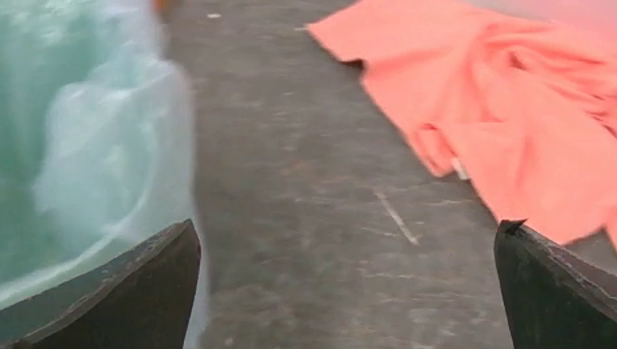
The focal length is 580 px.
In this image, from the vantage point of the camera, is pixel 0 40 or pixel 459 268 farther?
pixel 459 268

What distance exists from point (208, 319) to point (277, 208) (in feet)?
0.385

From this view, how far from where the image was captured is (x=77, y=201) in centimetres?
25.5

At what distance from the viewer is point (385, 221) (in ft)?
1.757

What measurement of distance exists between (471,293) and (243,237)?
20.9 centimetres

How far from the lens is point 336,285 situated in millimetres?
499

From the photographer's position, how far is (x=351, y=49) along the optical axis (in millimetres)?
634

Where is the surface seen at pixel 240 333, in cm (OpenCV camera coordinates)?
(-5.4, 12.8, 47.0)

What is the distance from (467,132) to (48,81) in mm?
382

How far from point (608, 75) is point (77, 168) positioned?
0.569m

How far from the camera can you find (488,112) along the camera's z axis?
0.591m

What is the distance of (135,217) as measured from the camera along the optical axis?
225mm

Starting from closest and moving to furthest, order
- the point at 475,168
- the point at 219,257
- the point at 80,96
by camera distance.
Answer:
the point at 80,96, the point at 219,257, the point at 475,168

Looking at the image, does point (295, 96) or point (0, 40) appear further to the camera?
point (295, 96)

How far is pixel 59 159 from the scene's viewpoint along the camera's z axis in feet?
0.856

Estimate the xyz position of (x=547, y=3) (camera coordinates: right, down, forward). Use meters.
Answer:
(0.292, -0.209, 0.681)

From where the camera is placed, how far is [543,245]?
117 millimetres

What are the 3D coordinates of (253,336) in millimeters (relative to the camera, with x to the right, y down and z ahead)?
(-43, 131, 470)

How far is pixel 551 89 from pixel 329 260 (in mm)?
311

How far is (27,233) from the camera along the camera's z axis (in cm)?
39.7

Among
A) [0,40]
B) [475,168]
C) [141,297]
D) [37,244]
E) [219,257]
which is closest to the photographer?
[141,297]

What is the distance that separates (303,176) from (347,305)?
0.433 ft

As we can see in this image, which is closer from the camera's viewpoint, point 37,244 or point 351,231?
point 37,244
